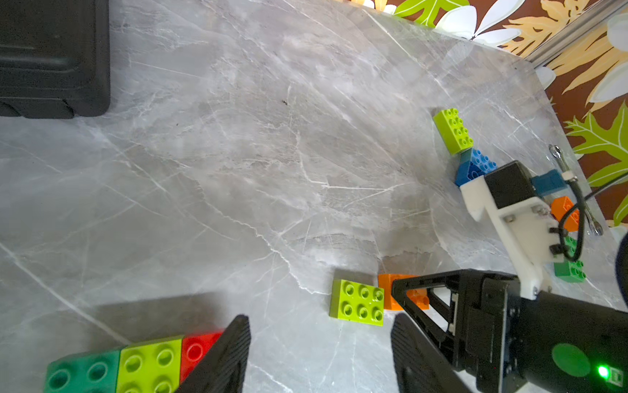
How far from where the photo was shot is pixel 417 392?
0.076m

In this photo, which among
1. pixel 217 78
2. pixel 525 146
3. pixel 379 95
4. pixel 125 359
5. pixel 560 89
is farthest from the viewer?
pixel 560 89

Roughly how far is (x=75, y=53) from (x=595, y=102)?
88.5 centimetres

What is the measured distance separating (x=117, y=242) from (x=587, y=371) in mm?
311

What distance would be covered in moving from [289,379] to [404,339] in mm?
169

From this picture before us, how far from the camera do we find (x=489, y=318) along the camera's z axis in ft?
0.508

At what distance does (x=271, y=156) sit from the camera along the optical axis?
0.866ft

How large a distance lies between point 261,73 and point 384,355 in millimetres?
318

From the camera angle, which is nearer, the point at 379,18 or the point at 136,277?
the point at 136,277

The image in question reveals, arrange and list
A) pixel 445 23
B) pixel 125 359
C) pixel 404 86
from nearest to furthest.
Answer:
pixel 125 359 < pixel 404 86 < pixel 445 23

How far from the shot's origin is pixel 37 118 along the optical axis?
19.5 cm

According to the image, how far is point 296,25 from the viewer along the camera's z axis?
1.106 feet

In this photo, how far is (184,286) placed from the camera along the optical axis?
20.3 centimetres

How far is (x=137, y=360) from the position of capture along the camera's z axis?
0.151 m

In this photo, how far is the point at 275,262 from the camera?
0.233 meters

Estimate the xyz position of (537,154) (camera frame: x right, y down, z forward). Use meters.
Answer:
(0.440, -0.078, 0.465)

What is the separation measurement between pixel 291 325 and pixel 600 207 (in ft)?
2.396

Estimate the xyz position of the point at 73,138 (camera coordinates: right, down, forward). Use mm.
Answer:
(-199, -45, 206)

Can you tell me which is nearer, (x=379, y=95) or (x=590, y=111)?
(x=379, y=95)

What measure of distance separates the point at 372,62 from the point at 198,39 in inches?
9.52

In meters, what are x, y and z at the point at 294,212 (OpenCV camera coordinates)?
(-0.019, 0.015, 0.254)

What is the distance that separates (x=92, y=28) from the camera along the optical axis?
0.618ft

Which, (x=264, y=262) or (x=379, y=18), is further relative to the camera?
(x=379, y=18)
